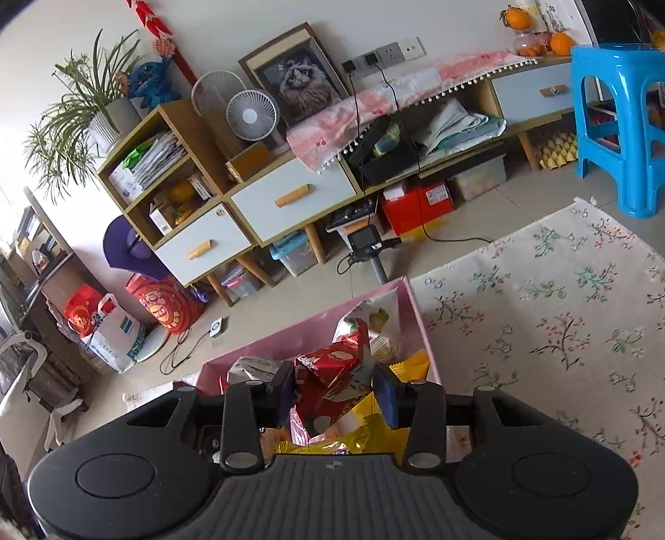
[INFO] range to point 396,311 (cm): 25.6
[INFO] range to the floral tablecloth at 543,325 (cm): 20.8
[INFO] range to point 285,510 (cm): 4.0
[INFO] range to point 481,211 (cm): 90.9
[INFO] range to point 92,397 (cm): 138.7
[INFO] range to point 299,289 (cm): 109.5
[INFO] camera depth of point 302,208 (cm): 98.8
